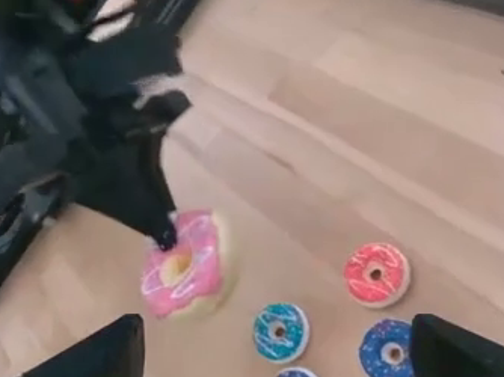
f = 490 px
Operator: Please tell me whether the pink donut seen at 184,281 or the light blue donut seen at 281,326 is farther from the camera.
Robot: The light blue donut is the more distant one.
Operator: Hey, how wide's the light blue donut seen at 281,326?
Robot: Something like 4.6 cm.
